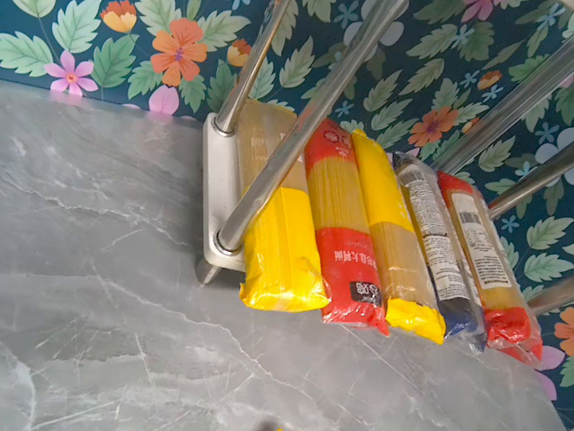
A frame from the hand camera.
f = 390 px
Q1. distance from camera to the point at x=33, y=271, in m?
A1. 0.332

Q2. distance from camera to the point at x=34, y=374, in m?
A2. 0.286

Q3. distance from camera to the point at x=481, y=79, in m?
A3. 0.747

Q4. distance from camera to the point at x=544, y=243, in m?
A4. 0.753

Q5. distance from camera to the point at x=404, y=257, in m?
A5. 0.470

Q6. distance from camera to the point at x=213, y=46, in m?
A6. 0.527

